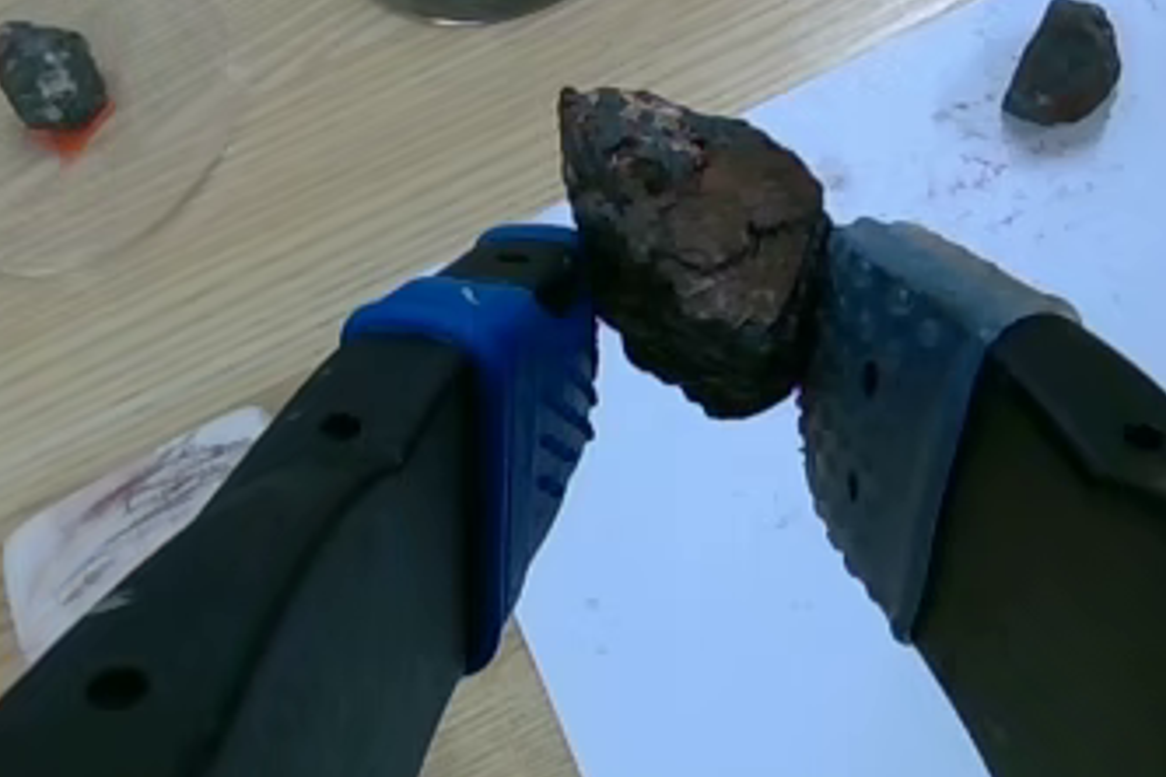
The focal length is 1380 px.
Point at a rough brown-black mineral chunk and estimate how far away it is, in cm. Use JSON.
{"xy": [691, 236], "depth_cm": 13.3}
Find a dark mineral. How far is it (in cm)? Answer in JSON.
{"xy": [1059, 64], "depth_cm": 28.1}
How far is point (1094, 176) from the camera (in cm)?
28.6
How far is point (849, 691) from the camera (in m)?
0.25
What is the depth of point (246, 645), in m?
0.08
